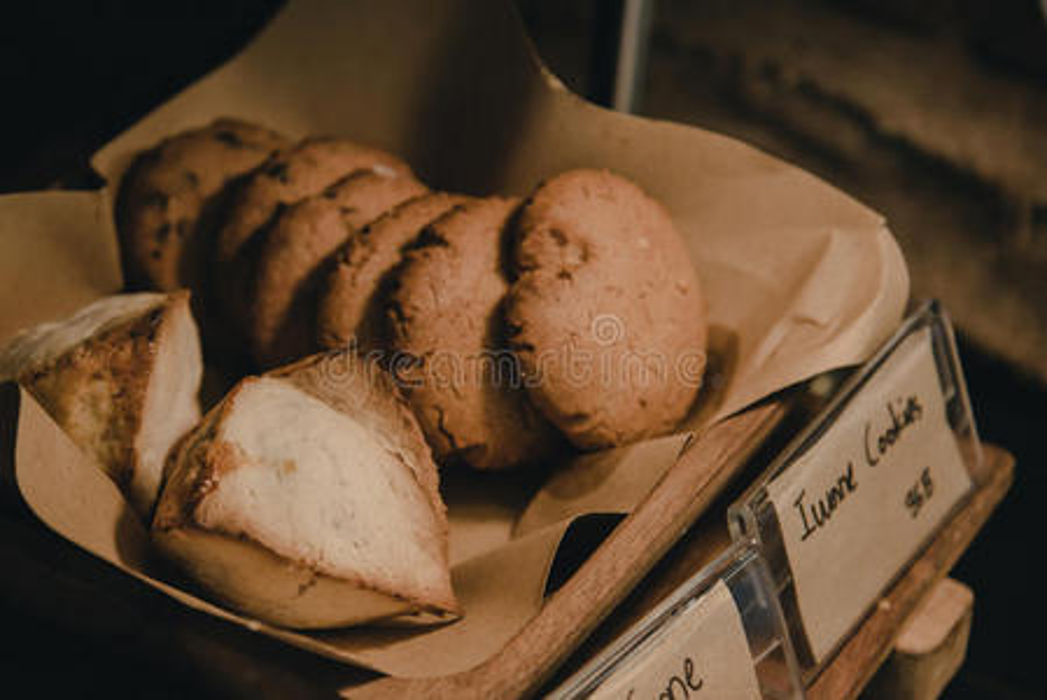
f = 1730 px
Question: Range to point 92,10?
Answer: 55.3 centimeters.

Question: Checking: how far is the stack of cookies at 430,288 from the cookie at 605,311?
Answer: 4.7 centimeters.

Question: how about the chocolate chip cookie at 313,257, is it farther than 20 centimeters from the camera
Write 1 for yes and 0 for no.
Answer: 1

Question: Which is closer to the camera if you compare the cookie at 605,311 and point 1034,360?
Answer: The cookie at 605,311.

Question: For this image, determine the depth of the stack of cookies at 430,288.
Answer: 46.3 centimeters.

